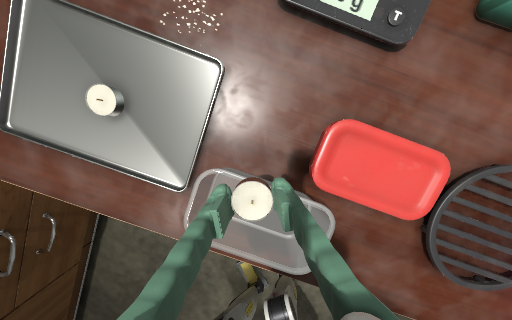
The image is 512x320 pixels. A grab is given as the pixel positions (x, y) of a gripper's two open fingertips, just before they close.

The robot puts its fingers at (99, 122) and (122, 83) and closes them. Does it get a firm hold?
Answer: Yes

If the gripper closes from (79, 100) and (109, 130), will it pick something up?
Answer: No

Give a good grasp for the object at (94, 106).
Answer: [[107, 125], [110, 77]]

